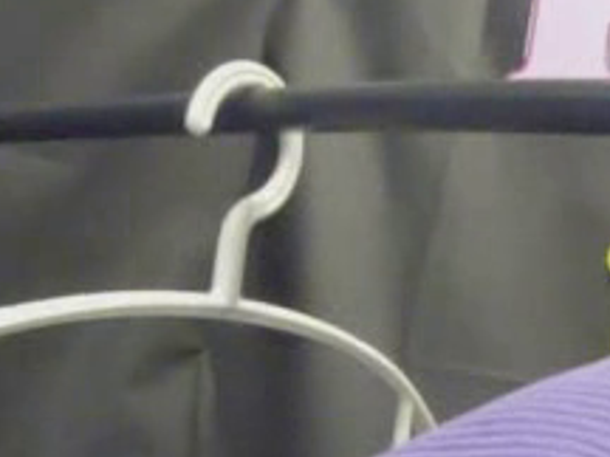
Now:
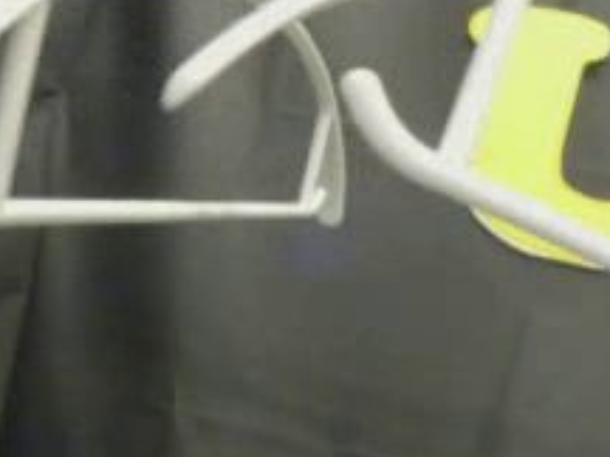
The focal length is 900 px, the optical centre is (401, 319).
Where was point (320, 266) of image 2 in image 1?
out of view
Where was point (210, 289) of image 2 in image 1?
out of view
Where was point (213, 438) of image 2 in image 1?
out of view
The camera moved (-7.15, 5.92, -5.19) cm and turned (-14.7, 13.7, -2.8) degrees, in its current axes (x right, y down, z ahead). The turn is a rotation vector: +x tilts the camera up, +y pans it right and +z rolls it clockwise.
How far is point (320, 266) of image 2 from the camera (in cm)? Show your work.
Same point in image 1: out of view, so can't triangulate
Depth by eye ≈ 98.9 cm
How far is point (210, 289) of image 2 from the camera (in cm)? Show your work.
Same point in image 1: out of view, so can't triangulate
Depth by eye ≈ 101.2 cm
